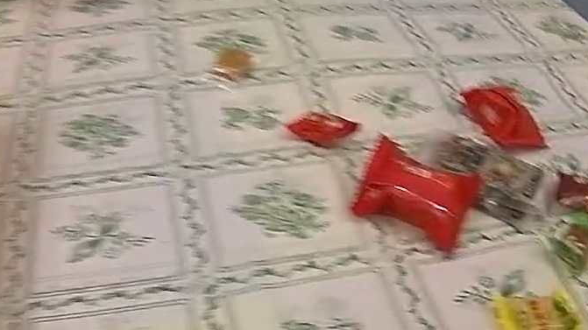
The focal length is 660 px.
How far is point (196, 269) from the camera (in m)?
0.332
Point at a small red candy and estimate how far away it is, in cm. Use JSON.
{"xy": [399, 187], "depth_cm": 36.0}
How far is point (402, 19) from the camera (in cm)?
55.2
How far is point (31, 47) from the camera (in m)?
0.453
